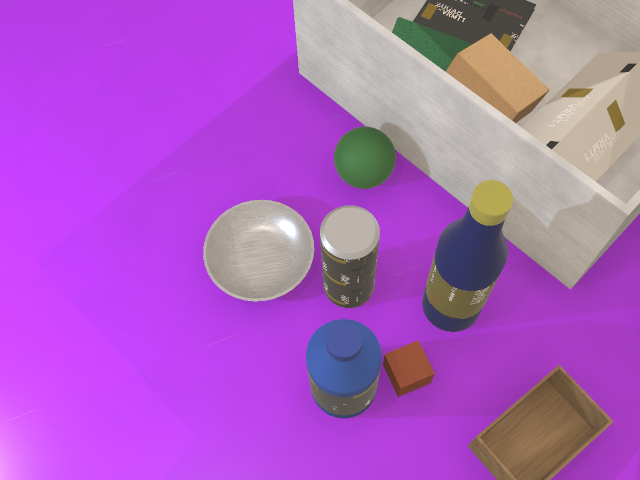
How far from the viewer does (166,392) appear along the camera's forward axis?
728mm

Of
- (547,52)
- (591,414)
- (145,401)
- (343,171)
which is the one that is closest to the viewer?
(591,414)

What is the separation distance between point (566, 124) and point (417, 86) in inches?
6.28

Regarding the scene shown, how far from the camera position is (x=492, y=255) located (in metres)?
0.602

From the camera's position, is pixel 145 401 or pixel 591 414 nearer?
pixel 591 414

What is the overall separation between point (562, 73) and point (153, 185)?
1.624 ft

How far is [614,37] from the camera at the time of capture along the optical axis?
884mm

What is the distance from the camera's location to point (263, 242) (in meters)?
0.790

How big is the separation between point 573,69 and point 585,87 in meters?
0.108

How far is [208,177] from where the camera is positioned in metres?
0.830

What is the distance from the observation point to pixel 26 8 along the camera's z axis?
94.3cm

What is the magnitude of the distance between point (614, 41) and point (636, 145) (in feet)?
0.478

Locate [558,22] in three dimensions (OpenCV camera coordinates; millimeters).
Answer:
(293, -267, 905)

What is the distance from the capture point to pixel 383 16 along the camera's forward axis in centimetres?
91.7

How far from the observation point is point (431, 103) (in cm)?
71.4

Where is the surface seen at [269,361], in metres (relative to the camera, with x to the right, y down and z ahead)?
(-0.051, 0.122, 0.739)

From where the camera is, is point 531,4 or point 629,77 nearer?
point 629,77

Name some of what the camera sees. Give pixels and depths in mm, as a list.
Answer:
- bottle [343, 367]: 602 mm
- ball [364, 157]: 763 mm
